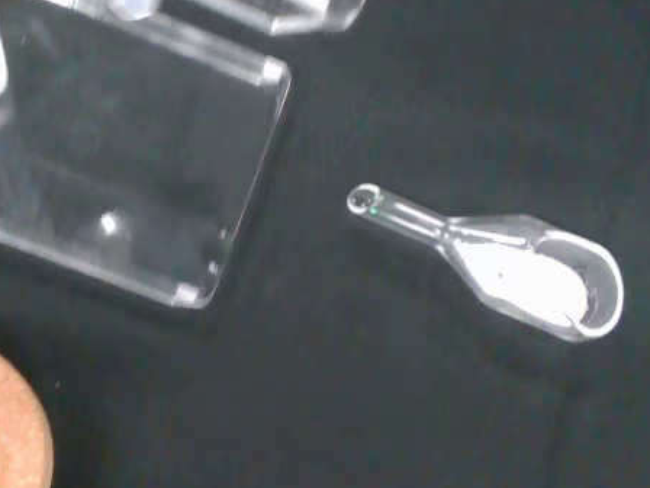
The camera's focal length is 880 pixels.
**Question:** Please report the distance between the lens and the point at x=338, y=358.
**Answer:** Around 31.0 centimeters.

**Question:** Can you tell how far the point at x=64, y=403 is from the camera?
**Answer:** Around 28.4 centimeters.

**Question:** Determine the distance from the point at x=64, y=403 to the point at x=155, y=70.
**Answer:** Around 12.3 centimeters.

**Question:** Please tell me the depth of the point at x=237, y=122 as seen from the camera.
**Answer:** Around 32.4 centimeters.

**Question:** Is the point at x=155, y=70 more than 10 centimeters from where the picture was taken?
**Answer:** Yes.

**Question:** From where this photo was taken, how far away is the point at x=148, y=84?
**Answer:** Around 31.9 centimeters.

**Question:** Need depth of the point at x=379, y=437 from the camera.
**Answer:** Around 30.6 centimeters.

